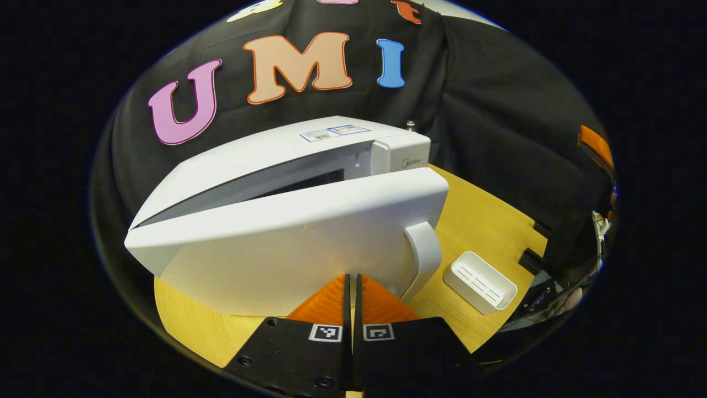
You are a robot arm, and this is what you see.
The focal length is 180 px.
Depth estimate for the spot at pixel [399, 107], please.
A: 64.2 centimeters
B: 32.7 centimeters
A: 64.2 centimeters
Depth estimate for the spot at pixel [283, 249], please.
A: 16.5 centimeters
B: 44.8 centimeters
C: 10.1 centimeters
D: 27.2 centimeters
C: 10.1 centimeters
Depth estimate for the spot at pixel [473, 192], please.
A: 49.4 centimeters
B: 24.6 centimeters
A: 49.4 centimeters
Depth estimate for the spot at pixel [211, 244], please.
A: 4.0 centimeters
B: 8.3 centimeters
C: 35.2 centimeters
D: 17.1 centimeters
B: 8.3 centimeters
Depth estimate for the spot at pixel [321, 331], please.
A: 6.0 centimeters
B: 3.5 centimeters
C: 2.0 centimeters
A: 6.0 centimeters
